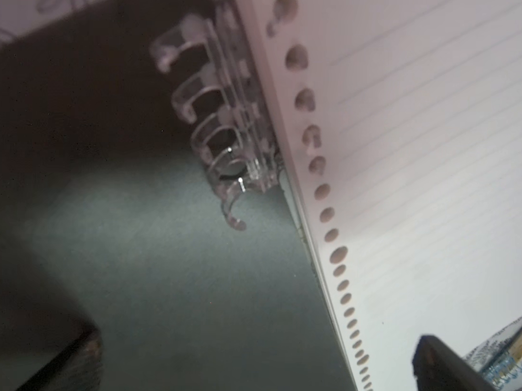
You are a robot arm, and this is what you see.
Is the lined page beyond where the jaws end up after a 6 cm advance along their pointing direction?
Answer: No.
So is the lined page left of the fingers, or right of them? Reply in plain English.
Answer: For the lined page, it's right.
